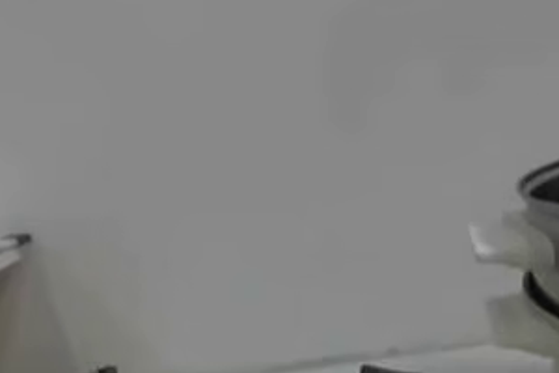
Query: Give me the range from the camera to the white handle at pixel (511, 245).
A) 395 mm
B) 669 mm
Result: A) 395 mm
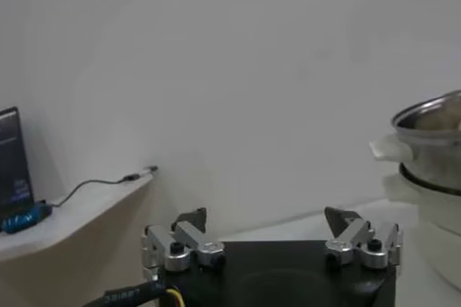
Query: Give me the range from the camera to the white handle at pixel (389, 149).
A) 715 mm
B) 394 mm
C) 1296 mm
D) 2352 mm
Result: B) 394 mm
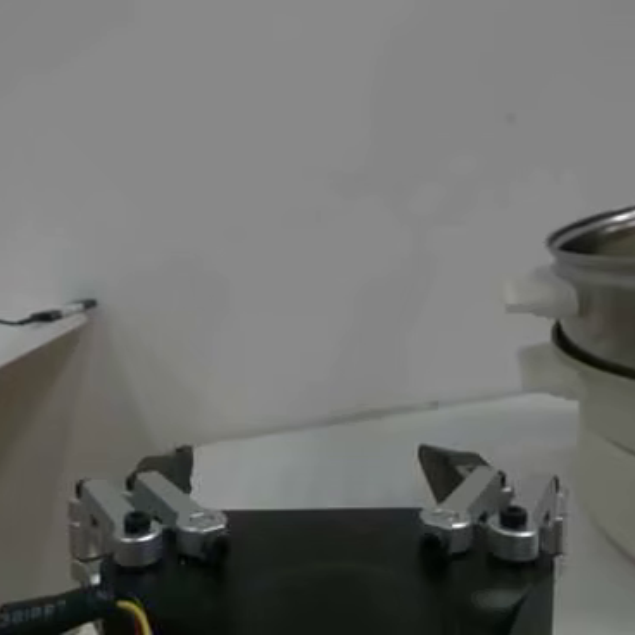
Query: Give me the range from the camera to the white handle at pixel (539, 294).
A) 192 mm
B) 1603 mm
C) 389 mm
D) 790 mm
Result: C) 389 mm
